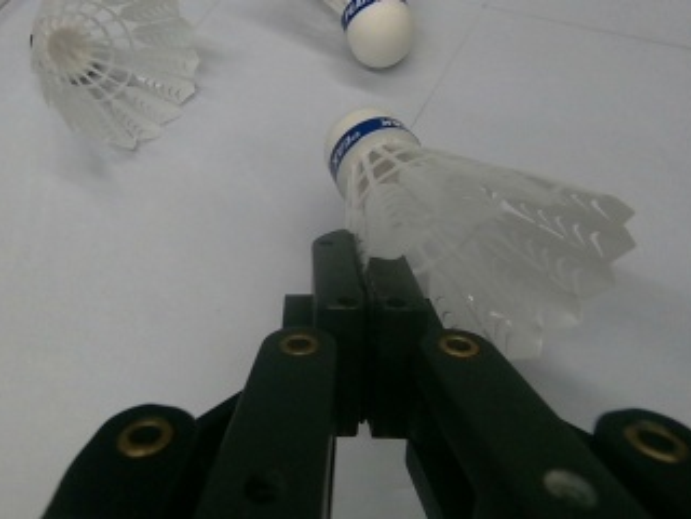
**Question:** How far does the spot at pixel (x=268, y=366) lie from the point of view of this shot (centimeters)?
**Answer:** about 6.7 cm

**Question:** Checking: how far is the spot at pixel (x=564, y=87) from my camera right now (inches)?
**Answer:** about 7.0 in

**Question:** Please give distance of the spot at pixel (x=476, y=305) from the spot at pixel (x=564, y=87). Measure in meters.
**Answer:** about 0.109 m

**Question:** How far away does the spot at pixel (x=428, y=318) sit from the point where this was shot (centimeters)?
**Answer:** about 8.0 cm

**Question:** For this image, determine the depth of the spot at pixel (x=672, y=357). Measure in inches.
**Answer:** about 5.2 in

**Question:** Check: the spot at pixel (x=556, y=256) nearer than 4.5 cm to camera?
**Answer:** no

